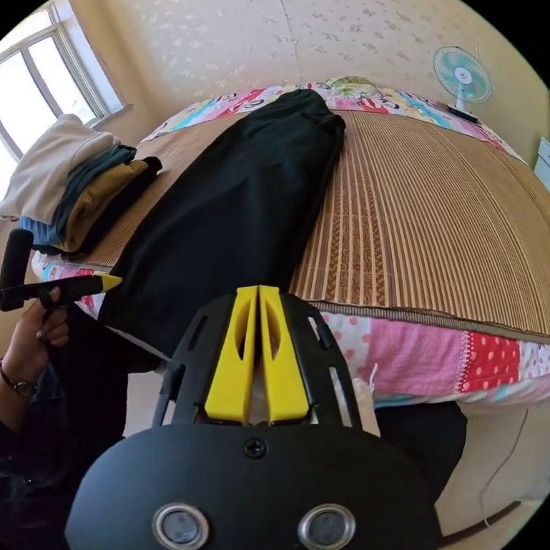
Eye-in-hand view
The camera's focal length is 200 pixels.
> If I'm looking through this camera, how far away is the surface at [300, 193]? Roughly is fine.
Around 10 inches
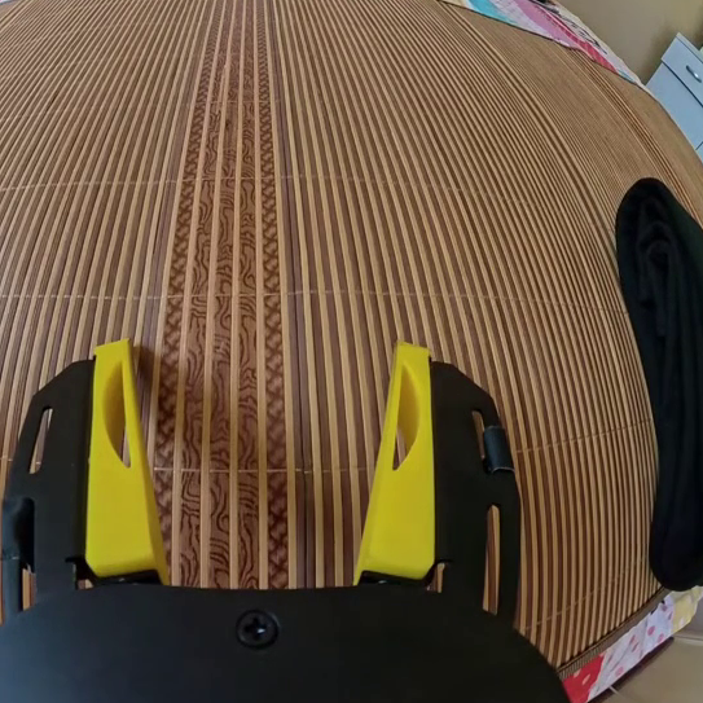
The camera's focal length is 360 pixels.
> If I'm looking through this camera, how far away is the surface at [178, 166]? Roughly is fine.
Around 6 inches
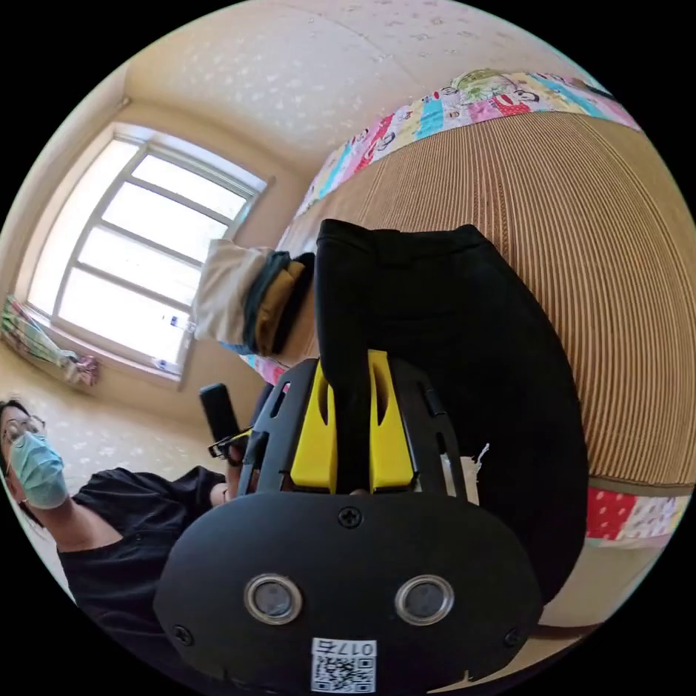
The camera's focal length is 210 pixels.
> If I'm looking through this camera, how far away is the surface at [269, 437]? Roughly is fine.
Around 3 inches
